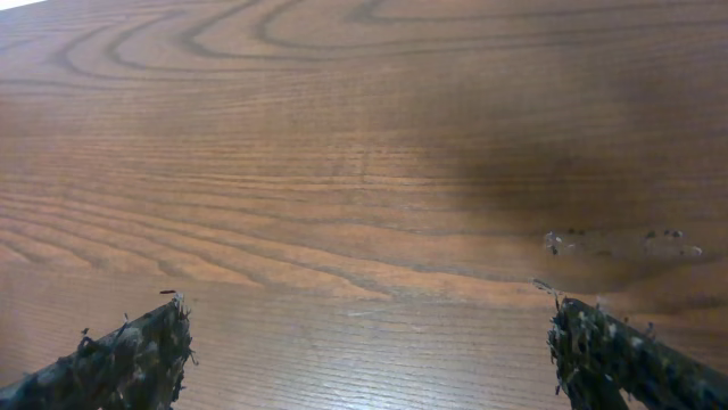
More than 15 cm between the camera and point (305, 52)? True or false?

true

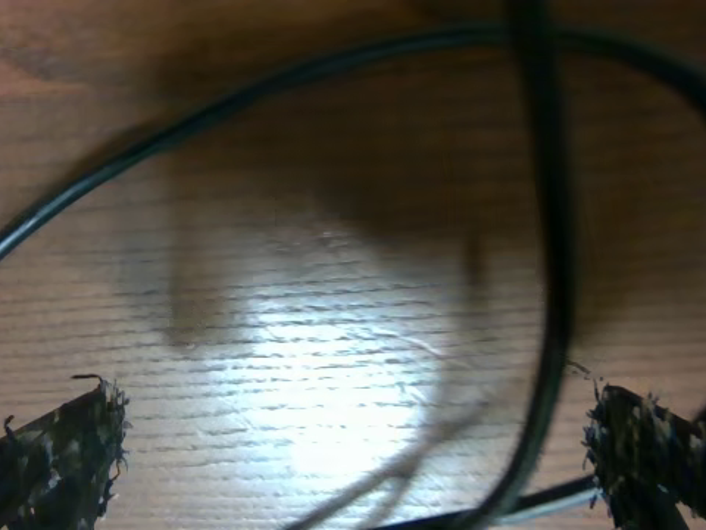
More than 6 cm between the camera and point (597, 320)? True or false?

true

